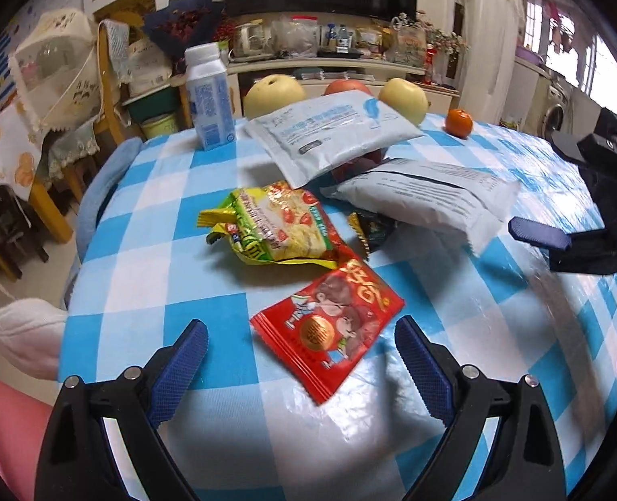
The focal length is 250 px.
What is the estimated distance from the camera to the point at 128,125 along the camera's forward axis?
38.14 inches

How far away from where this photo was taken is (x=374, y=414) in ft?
0.33

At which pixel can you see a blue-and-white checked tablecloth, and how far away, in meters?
(151, 216), 0.193 meters

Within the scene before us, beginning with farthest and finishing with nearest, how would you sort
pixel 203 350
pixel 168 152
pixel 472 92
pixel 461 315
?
1. pixel 472 92
2. pixel 168 152
3. pixel 461 315
4. pixel 203 350

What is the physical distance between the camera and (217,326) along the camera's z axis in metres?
0.13

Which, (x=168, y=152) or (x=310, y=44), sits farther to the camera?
(x=310, y=44)

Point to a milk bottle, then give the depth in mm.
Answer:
(208,101), 228 mm

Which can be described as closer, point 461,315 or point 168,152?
point 461,315

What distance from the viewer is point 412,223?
13.7cm

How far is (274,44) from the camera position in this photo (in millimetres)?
922

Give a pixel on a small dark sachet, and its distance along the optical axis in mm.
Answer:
(375, 230), 157 mm

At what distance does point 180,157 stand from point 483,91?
1.92m

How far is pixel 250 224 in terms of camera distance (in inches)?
5.20

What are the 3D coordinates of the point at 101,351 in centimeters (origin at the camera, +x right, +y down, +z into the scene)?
(-13.7, 6.7, 11.0)

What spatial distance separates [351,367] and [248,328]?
0.06 metres

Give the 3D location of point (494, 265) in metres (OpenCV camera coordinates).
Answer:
(0.153, 0.012, 0.161)

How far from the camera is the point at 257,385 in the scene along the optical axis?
4.33 inches

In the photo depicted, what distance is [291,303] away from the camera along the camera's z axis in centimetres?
11.5

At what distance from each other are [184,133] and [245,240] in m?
0.30

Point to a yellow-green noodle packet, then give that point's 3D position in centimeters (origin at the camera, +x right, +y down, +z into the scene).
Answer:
(278, 228), at (-1.7, -1.3, 13.9)

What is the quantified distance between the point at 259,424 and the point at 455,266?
16.4 centimetres
